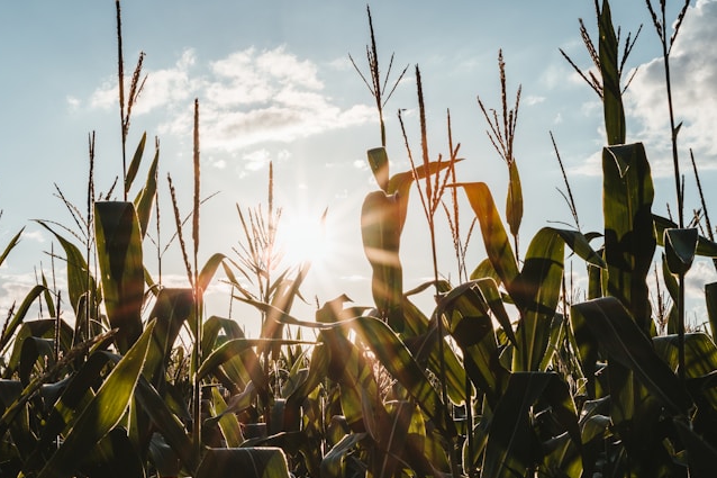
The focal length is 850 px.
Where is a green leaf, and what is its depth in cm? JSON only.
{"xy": [629, 226], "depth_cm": 155.8}
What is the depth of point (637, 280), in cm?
157.6
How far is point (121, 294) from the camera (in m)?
1.49
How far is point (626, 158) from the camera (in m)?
1.56
